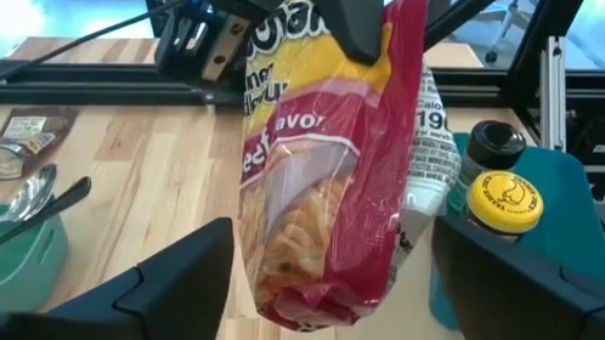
- pixel 328,71/pixel 186,141 closer to camera: pixel 328,71
- camera-nearest of pixel 601,21 and pixel 378,83: pixel 378,83
- pixel 128,254 depth estimate (mm): 365
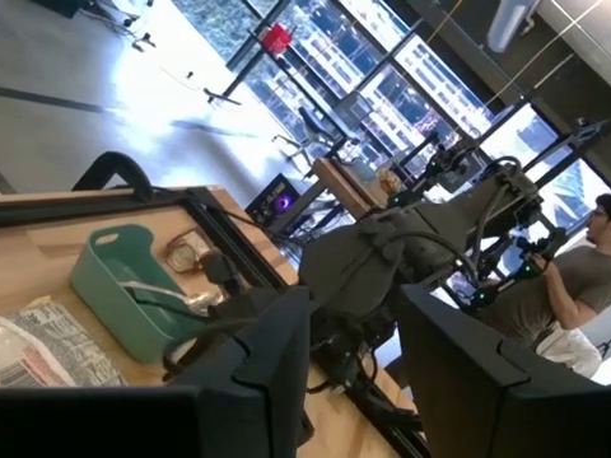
- pixel 597,107/pixel 97,79 closer to camera: pixel 97,79
- camera-nearest of pixel 197,225 and pixel 119,364: pixel 119,364
- pixel 236,149 depth estimate (mm): 3837
